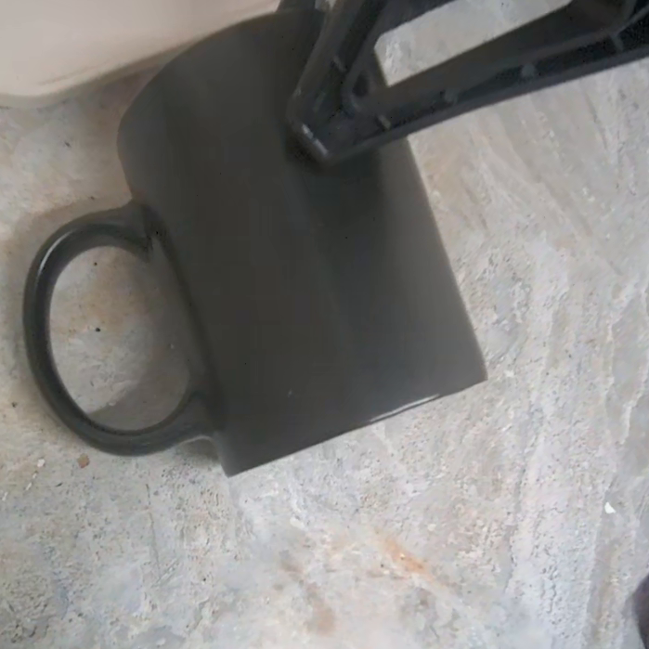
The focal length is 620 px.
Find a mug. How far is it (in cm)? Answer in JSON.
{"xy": [308, 258], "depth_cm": 15.8}
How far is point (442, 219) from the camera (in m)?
0.278
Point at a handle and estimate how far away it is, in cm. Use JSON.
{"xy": [110, 227], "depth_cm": 18.4}
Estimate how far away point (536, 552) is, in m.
0.262
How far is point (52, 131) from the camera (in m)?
0.198
